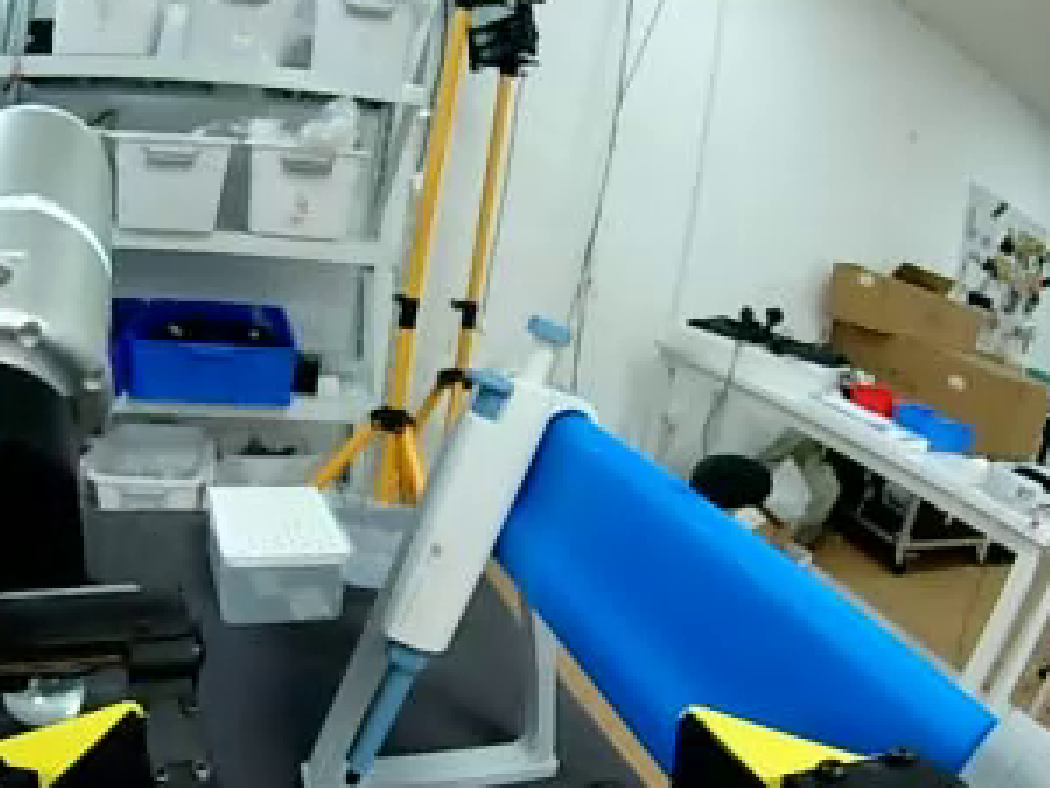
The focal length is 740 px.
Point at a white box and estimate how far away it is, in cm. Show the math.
Position in the image: (274, 534)
Edges: (211, 556), (344, 556)
Size in the image = 344 - 211 = 133 px
Physical size ≈ 10.5 cm
Distance = focal length * physical size / size in the image = 740 * 10.5 / 133 = 58.4 cm
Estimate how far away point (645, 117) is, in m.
2.447
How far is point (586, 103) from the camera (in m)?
2.366
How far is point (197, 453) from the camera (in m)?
2.096
